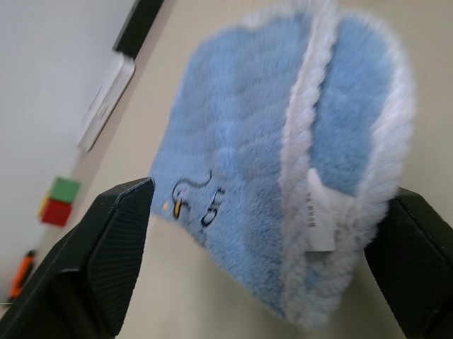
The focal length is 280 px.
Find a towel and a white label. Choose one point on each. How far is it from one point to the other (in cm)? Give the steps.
Towel: pixel (277, 164), depth ≈ 8.8 cm
White label: pixel (320, 218), depth ≈ 7.6 cm
Offset in the image plane ≈ 1.8 cm
Depth offset = 8.8 - 7.6 = 1.2 cm
Distance = √(offset in the image plane² + depth offset²) = √(1.8² + 1.2²) = 2.2 cm
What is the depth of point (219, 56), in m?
0.139
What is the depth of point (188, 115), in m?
0.165
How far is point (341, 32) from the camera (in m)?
0.085
